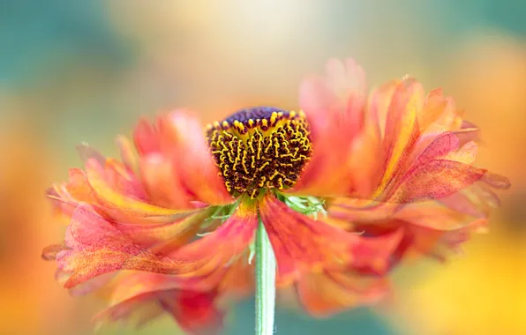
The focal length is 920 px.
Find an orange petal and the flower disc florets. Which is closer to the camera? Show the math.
Orange petal: pixel (108, 250), depth ≈ 10.8 cm
Flower disc florets: pixel (260, 149), depth ≈ 14.1 cm
Comparison: 10.8 < 14.1
Answer: orange petal
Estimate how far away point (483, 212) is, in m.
0.12
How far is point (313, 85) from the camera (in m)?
0.14
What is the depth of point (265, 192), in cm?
12.8
